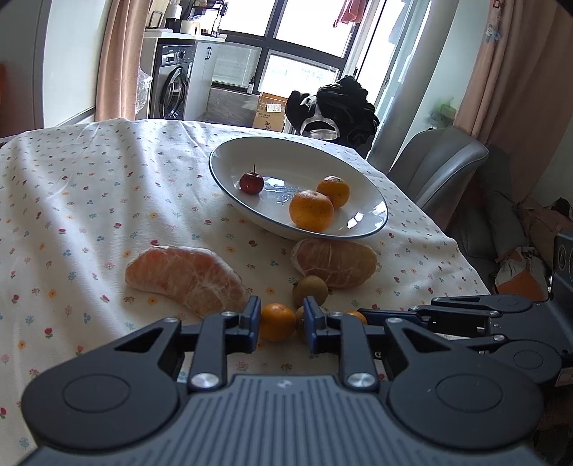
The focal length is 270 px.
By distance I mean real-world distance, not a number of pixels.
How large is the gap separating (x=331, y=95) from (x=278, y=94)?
1717mm

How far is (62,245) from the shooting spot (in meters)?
0.157

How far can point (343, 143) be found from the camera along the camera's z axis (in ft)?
3.807

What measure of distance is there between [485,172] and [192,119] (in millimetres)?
2360

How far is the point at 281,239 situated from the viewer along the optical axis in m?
0.258

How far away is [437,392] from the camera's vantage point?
0.049m

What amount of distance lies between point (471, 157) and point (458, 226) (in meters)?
0.528

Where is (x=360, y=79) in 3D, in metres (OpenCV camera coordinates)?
(0.635, -1.315, 1.850)

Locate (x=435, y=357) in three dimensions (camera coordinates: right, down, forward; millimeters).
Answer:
(44, 34, 62)

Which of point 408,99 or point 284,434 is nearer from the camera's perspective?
point 284,434

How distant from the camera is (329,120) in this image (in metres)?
1.137

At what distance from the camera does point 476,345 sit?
10.8cm

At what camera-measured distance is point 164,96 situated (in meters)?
1.417

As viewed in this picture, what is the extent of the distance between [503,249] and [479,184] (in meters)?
0.387

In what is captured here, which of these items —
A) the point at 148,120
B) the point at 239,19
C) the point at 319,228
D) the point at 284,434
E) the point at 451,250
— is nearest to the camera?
the point at 284,434

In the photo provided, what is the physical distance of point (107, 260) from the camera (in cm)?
17.9

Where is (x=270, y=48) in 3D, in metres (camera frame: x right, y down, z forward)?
(-0.131, -1.930, 2.196)

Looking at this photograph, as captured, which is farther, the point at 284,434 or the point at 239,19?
the point at 239,19

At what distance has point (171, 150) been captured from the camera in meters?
0.337

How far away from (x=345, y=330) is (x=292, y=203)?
7.13 inches

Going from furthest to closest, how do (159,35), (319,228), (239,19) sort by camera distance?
(239,19) > (159,35) > (319,228)

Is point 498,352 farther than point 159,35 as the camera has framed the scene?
No

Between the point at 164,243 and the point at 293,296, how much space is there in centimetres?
11.5
